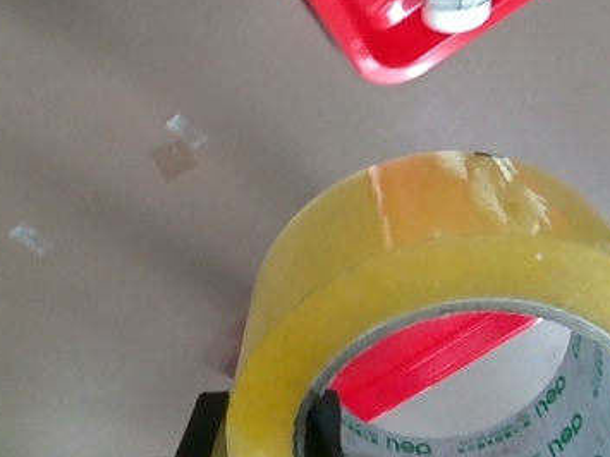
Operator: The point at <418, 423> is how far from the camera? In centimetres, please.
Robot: That's 100.2 centimetres.
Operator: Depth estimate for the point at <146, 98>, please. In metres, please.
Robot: Depth: 0.404 metres.
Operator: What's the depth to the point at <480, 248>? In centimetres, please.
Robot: The camera is 13.2 centimetres from the point at <480, 248>.
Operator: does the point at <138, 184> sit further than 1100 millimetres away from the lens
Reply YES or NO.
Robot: NO.
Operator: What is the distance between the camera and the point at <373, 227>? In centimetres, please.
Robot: I'd estimate 14.4 centimetres.
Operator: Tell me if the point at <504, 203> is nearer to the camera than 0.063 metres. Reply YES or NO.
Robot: NO.
